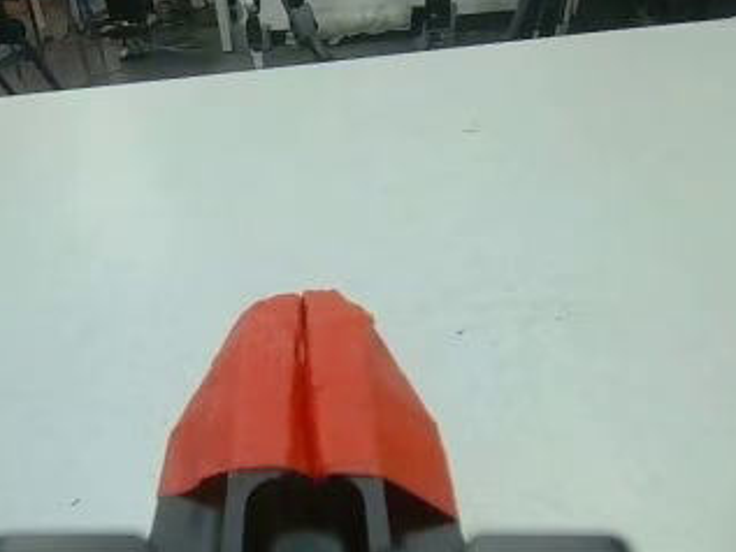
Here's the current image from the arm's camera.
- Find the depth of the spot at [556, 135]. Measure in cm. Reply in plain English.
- The depth of the spot at [556, 135] is 46.7cm.
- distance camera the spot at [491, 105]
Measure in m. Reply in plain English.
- In this image, the depth of the spot at [491, 105] is roughly 0.529m.
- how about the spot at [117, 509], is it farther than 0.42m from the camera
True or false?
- false
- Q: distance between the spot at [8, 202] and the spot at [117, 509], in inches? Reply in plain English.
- Straight-line distance, the spot at [8, 202] to the spot at [117, 509]: 12.0in.
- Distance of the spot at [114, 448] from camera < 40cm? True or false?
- true
